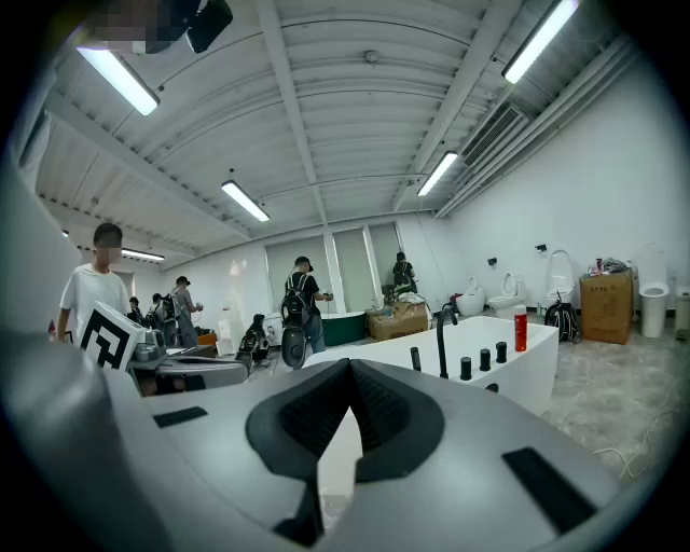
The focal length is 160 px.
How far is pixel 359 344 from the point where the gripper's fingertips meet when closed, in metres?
3.572

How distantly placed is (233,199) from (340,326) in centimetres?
363.4

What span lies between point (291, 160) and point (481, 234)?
467.2 centimetres

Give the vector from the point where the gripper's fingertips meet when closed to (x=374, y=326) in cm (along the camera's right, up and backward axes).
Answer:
(60.8, -97.3, -307.2)

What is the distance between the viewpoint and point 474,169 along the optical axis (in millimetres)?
2582

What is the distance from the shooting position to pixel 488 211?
3058mm

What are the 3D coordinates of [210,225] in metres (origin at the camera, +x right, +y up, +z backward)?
(-3.466, 1.276, -3.454)

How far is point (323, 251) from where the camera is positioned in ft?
15.409

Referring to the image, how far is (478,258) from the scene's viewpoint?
3753 mm

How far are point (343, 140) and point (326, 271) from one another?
3233 mm

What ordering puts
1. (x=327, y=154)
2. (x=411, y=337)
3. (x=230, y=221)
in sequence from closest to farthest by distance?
1. (x=411, y=337)
2. (x=327, y=154)
3. (x=230, y=221)

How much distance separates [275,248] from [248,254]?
0.873 metres

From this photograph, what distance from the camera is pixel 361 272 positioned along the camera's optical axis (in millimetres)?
4677

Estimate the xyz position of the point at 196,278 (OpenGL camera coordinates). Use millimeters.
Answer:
(-5075, -125, -4493)

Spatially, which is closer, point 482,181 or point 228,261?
point 482,181

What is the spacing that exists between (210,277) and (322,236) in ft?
12.924

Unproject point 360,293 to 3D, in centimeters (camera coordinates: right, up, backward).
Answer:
(45.3, -53.3, -461.6)

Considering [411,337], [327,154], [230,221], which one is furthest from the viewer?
[230,221]

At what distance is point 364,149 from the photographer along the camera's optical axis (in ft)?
7.864

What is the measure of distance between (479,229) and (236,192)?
5428 mm

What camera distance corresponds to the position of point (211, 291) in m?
4.441

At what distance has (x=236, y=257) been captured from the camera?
179.65 inches

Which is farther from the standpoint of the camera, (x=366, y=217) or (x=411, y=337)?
(x=366, y=217)

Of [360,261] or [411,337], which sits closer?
[411,337]

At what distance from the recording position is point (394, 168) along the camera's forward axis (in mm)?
2984

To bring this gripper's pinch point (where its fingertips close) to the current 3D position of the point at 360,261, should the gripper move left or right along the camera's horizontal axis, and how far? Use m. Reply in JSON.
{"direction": "right", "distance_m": 0.468}

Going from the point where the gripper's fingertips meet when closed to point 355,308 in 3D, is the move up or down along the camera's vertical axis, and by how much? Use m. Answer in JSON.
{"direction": "down", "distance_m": 0.907}
